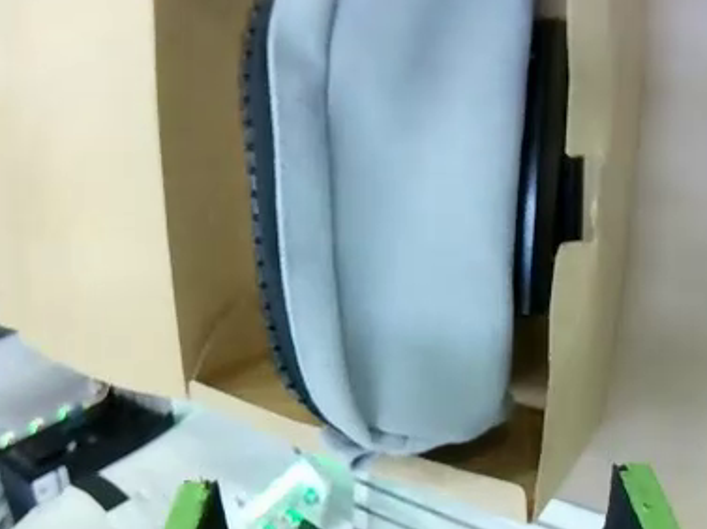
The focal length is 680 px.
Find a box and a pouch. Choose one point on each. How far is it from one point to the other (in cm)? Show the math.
Box: at (591, 231), depth: about 20.6 cm
Pouch: at (394, 171), depth: about 22.7 cm
Difference across the image: about 6.5 cm
Depth difference = 22.7 - 20.6 = 2.1 cm
Total distance = sqrt(difference across the image^2 + depth difference^2) = sqrt(6.5^2 + 2.1^2) = 6.8 cm
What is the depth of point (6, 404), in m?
2.041
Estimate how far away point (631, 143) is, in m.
0.242
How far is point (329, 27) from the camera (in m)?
0.209
